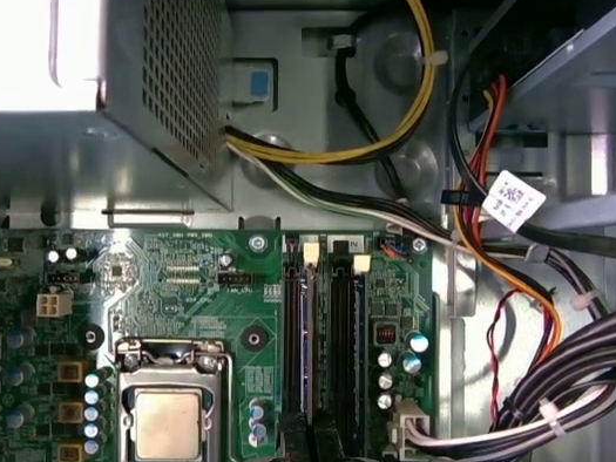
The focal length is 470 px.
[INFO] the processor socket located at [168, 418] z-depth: 19.7 cm.
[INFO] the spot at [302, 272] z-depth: 20.2 cm.
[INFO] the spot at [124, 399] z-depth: 19.7 cm.
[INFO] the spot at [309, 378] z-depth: 19.6 cm.
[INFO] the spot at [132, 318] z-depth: 20.5 cm.
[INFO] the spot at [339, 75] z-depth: 22.5 cm.
